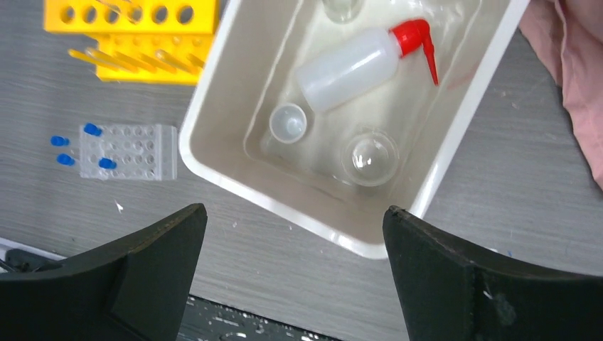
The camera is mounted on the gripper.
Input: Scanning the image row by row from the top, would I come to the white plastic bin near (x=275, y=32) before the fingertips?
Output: yes
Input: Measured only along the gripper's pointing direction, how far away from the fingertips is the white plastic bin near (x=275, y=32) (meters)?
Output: 0.247 m
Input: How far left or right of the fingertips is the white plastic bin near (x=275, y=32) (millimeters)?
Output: left 20 mm
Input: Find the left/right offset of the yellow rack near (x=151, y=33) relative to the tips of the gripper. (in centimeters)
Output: left 16.0 cm
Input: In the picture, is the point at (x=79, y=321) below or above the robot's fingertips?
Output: below
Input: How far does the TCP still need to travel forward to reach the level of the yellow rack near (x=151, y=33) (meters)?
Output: 0.259 m
